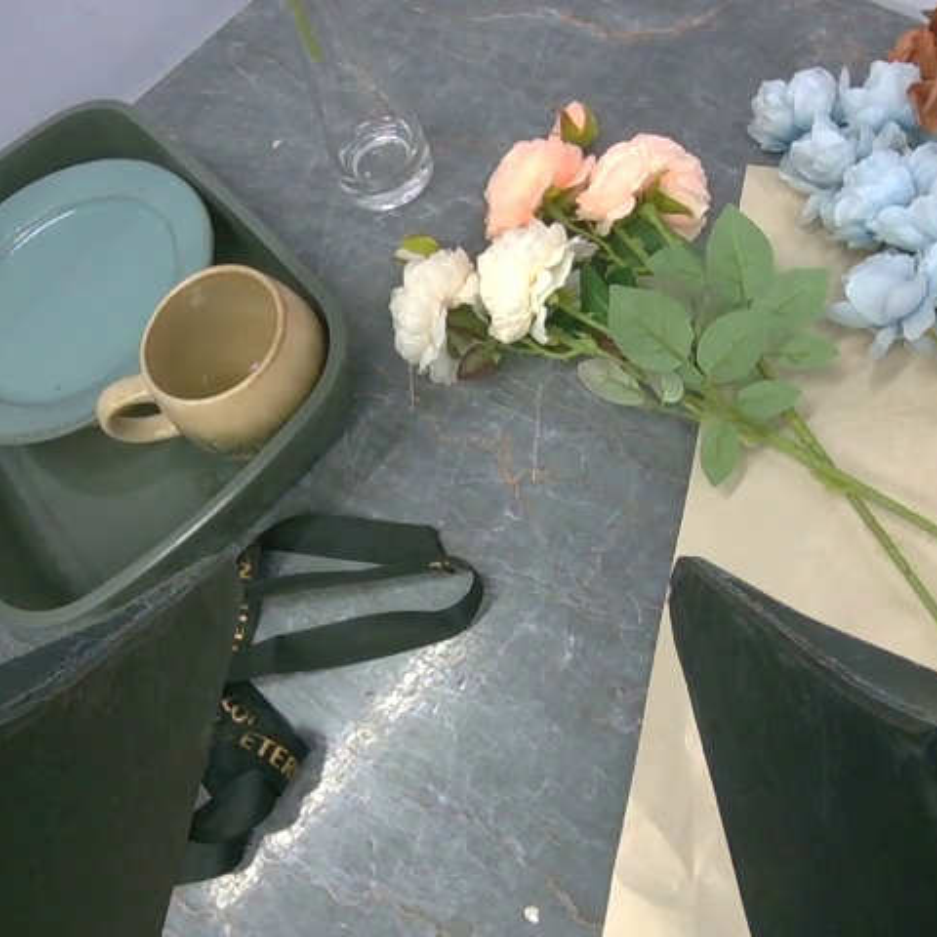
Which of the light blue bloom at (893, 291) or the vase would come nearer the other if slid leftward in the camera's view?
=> the light blue bloom
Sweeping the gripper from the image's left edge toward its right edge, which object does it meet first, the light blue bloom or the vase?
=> the vase
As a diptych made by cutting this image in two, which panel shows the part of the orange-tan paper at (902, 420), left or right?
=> right
